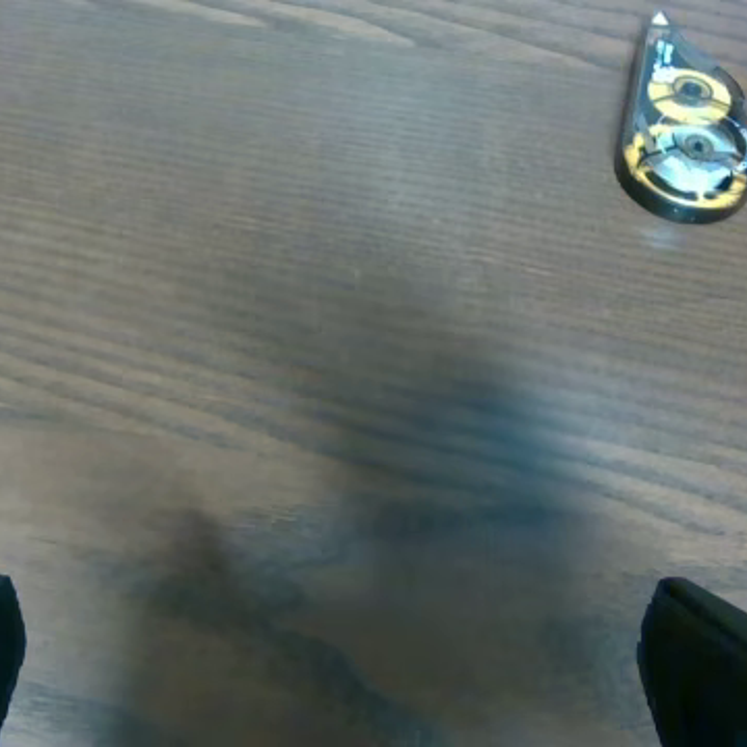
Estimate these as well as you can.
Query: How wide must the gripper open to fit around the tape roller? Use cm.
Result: 5.6 centimeters
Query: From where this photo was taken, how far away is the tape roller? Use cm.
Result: 22.5 centimeters
